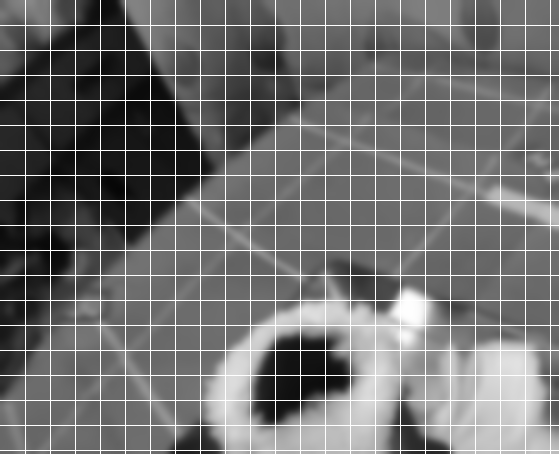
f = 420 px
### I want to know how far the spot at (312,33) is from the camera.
49.4 cm

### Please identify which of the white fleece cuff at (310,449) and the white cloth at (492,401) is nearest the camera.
The white fleece cuff

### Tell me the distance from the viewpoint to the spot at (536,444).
15.0 cm

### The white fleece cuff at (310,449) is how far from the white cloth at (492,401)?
8.4 cm

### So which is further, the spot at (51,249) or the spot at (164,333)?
The spot at (51,249)

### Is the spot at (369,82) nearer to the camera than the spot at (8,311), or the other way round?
The spot at (369,82)

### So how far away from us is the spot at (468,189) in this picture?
27.7 cm

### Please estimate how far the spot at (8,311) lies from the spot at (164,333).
78.2 cm

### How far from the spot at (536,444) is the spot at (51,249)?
101.4 cm

